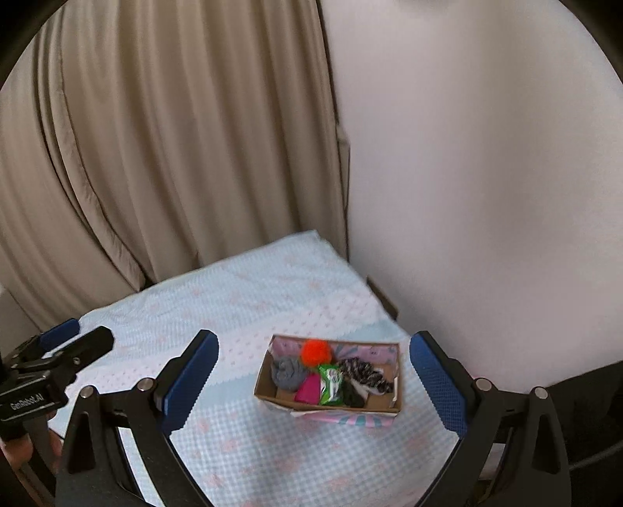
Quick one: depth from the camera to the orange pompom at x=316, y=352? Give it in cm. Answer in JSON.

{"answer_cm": 51.3}

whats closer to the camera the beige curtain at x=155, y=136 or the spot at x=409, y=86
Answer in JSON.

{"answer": "spot at x=409, y=86"}

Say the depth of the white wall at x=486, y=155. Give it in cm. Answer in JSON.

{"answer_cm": 34.2}

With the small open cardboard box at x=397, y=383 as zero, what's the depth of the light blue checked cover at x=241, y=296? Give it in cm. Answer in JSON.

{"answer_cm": 39.0}

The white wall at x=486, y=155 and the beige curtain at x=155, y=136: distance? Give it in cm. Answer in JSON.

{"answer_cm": 108.1}

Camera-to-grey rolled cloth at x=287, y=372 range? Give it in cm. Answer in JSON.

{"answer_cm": 51.4}

